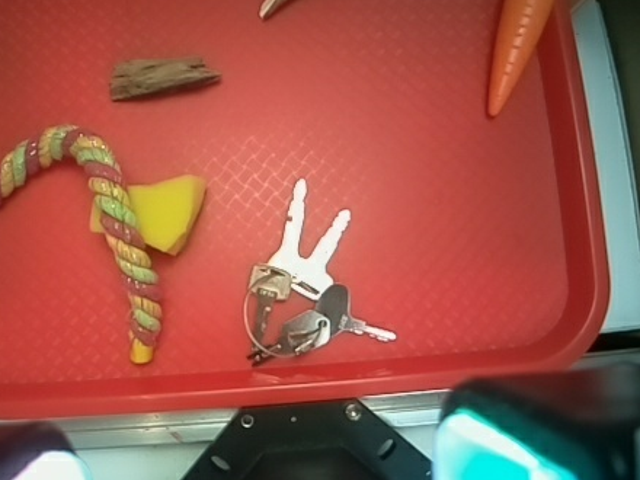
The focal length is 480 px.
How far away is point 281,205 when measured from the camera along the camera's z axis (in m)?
0.303

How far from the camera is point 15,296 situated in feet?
0.913

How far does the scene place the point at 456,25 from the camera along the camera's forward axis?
0.331 meters

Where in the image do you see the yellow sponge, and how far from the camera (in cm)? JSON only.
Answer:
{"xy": [173, 210], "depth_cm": 27.4}

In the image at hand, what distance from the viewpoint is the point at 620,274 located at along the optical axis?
12.85 inches

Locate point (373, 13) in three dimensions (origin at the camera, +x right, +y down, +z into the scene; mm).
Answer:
(35, -149, 327)

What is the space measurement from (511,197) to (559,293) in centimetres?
6.8

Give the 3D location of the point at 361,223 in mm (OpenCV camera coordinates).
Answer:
(26, -10, 306)

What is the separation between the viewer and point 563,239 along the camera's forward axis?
0.317 m

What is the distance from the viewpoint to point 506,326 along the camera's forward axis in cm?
30.6

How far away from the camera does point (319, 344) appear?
289 mm

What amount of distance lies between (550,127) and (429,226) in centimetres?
10.5

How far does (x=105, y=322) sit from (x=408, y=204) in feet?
0.666

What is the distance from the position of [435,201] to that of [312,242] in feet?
0.271

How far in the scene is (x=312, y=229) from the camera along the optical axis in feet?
0.990

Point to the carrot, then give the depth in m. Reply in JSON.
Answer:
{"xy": [521, 32], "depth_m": 0.321}

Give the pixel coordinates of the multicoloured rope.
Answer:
(105,204)
